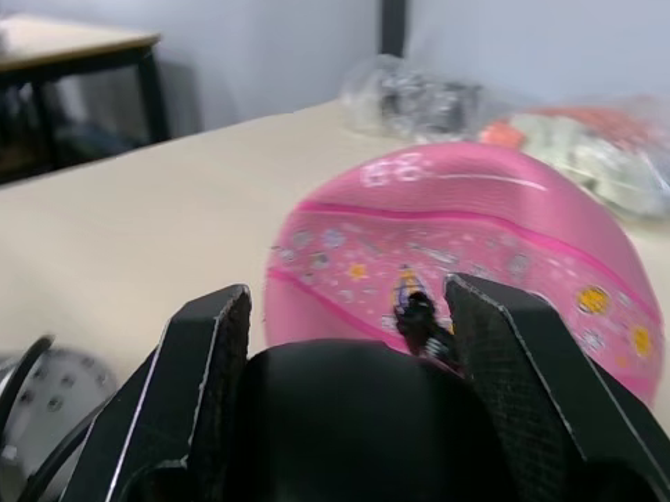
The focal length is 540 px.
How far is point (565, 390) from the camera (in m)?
0.061
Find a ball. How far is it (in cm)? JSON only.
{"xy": [475, 262], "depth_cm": 22.6}
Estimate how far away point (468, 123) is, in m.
0.665
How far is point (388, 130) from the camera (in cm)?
74.4
